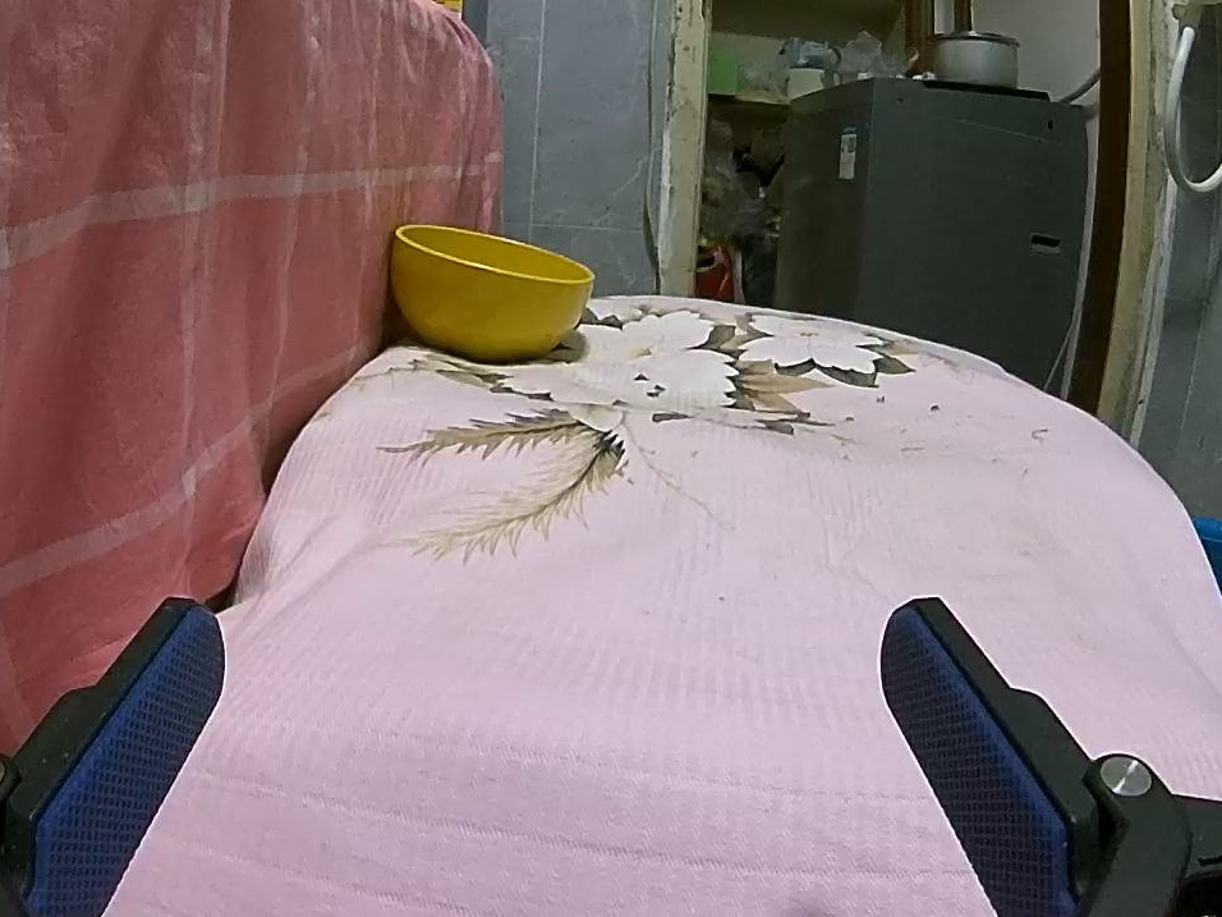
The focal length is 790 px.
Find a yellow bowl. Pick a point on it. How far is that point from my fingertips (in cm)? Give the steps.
Where the fingertips would meet: pixel (542, 585), depth ≈ 13.1 cm
Yellow bowl: pixel (478, 296), depth ≈ 46.6 cm
Forward = object depth − fingertip depth = 46.6 − 13.1 = 33.5 cm
Right of the fingertips ≈ -3.8 cm
Down from the fingertips ≈ -8.5 cm
Distance = √(forward² + right² + down²) = √(33.5² + (-3.8)² + (-8.5)²) = 34.8 cm
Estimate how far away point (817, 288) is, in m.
1.48
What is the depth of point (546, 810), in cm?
14.7
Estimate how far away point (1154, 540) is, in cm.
26.5
